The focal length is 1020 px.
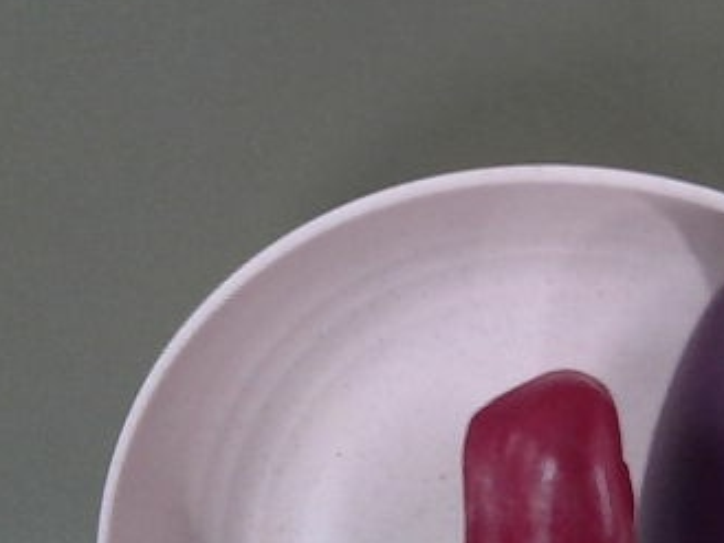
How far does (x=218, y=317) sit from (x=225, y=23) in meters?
0.065

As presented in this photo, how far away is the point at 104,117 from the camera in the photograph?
0.240 metres

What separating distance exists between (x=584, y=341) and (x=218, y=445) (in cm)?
8.4

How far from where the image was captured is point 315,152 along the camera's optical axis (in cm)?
22.5

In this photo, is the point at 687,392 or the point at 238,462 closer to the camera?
the point at 687,392

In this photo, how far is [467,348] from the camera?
215 millimetres

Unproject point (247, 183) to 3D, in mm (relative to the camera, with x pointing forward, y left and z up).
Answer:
(231, 25, 19)

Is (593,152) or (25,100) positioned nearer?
(593,152)

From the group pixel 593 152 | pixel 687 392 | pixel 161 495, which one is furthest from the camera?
pixel 161 495

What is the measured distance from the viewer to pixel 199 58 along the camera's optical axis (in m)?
0.230

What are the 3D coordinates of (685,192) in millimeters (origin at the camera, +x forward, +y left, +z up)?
(172, -55, 14)

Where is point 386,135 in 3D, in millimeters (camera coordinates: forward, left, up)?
(219, -5, 29)

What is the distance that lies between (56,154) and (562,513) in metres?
0.157

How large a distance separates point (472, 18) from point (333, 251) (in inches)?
2.18

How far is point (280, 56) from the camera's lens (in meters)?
0.224

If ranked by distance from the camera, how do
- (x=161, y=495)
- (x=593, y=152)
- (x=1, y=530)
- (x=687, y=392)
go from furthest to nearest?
(x=1, y=530) > (x=161, y=495) > (x=593, y=152) > (x=687, y=392)

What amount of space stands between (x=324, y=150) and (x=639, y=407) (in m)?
0.087

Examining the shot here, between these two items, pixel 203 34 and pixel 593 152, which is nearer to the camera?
pixel 593 152

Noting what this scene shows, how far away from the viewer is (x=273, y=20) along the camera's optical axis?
223 millimetres

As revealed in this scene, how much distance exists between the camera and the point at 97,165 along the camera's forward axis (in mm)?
242

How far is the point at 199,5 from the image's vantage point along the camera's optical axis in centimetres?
22.7

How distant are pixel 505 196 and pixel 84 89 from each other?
107 millimetres

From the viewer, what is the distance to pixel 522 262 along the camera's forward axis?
0.672 feet
